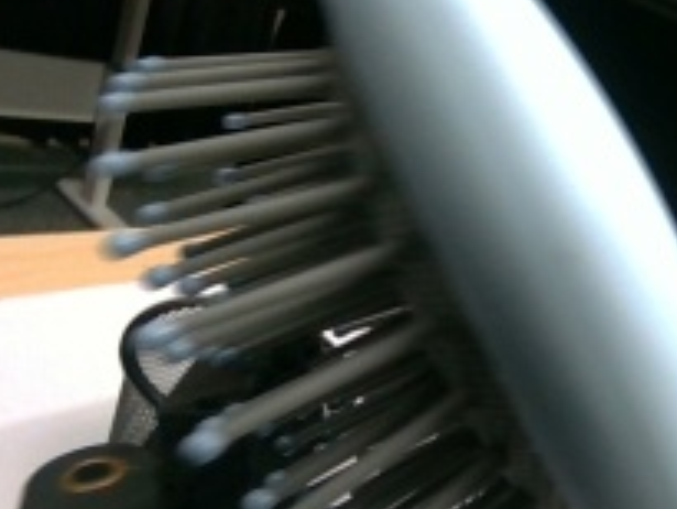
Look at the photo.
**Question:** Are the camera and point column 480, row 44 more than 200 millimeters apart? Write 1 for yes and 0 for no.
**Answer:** 0

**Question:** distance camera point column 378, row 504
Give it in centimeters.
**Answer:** 8 centimeters.

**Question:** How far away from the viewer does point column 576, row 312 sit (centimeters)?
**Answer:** 7 centimeters.

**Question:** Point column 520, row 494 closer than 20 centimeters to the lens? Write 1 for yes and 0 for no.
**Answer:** 1

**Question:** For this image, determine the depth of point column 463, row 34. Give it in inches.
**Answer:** 3 inches.

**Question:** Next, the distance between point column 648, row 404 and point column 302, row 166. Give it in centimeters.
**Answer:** 5 centimeters.

